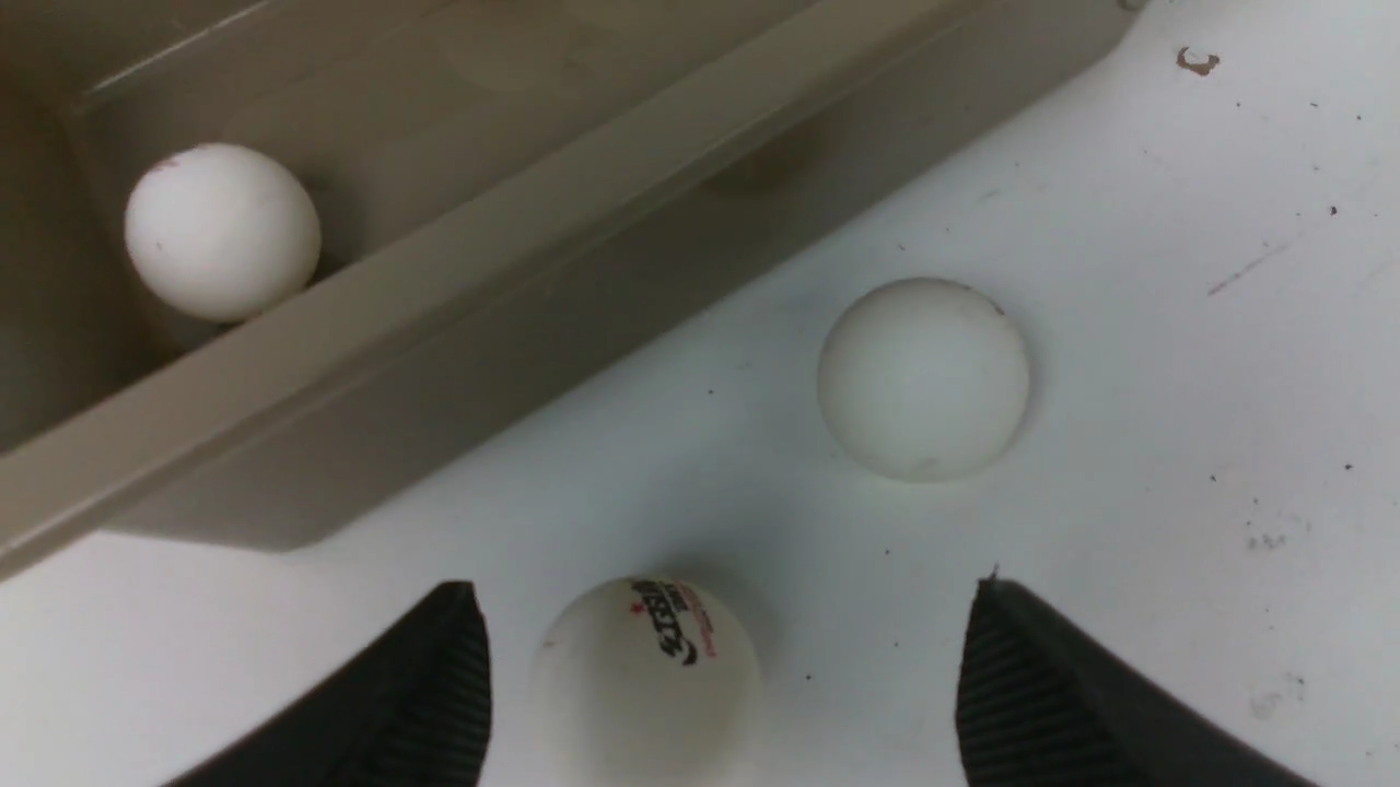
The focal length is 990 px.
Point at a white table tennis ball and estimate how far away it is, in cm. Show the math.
Pixel: (925, 367)
Edge pixels: (818, 380), (1028, 380)
Apparent span = 1028 − 818 = 210 px
Real span ≈ 3.9 cm
Distance from the camera = focal length × real span / apparent span = 990 × 3.9 / 210 = 18.4 cm
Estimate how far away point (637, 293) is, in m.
0.190
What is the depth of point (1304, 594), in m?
0.187
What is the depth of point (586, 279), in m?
0.170
